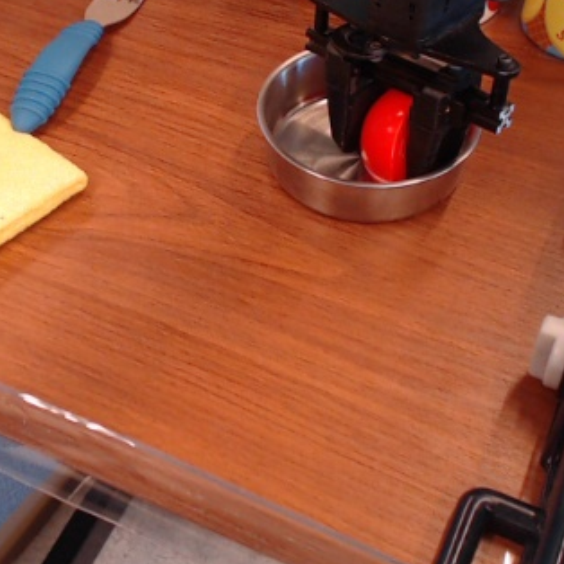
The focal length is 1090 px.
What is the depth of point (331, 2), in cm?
46.4
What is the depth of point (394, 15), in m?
0.44
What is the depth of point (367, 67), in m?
0.47
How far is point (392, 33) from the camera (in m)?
0.44
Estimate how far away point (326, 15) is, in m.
0.48
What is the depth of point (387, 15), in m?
0.44
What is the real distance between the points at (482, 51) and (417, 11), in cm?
3.1
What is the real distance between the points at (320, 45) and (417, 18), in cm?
6.4
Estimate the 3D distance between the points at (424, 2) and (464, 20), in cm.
3.5
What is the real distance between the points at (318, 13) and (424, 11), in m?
0.06
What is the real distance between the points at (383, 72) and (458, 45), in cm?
3.9
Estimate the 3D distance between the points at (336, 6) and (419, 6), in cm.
4.6
